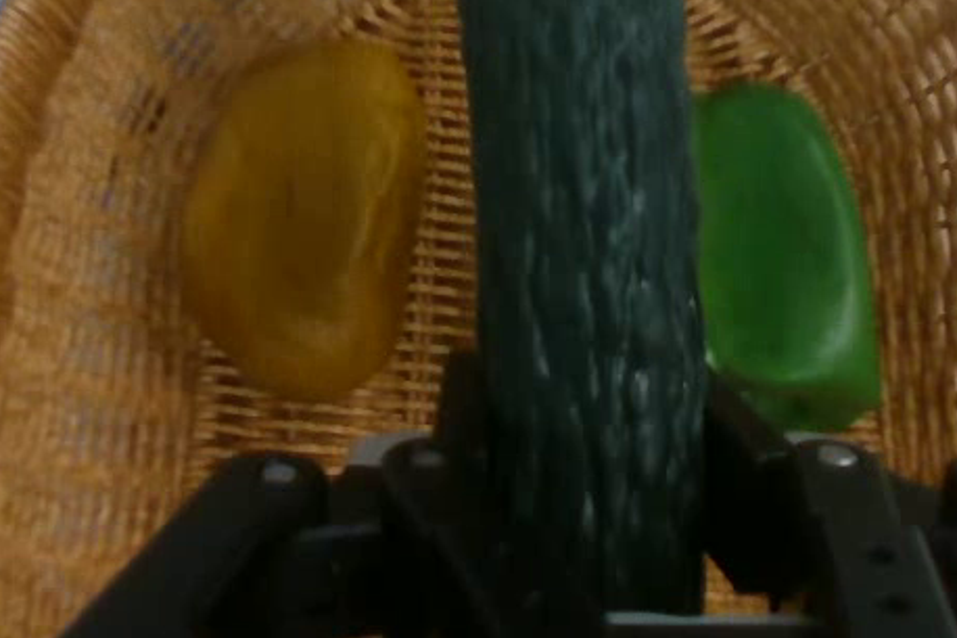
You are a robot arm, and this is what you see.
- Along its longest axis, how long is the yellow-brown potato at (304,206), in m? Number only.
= 0.084
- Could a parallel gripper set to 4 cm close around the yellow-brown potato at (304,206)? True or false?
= False
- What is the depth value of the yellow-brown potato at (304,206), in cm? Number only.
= 28.9
